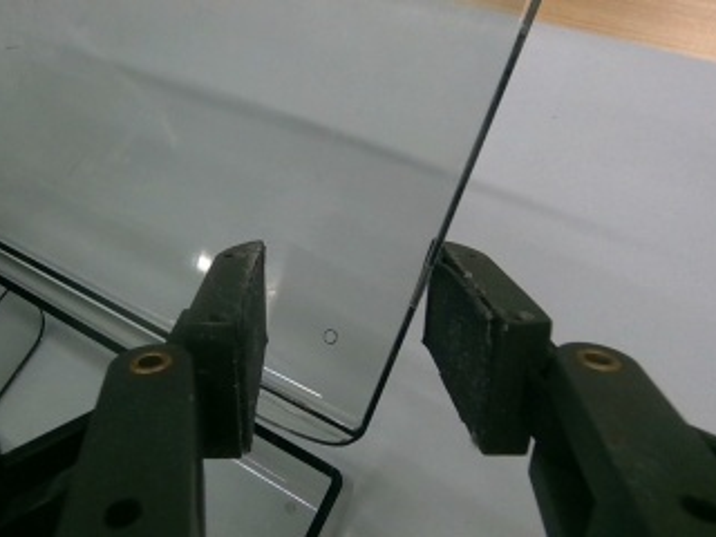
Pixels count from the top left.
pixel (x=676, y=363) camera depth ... 14 cm
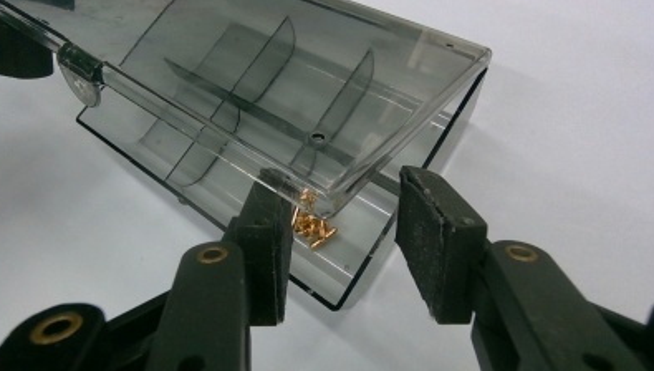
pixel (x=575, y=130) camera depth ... 18 cm
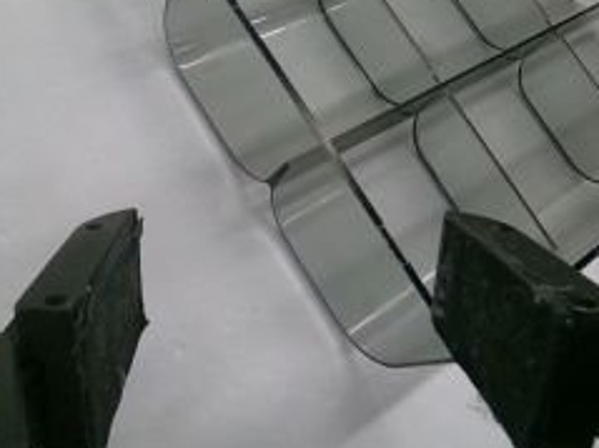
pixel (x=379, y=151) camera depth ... 18 cm
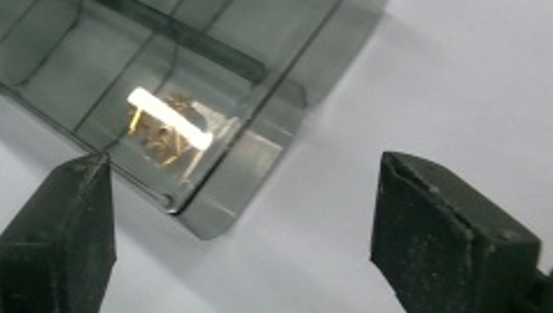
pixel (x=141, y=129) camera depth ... 20 cm
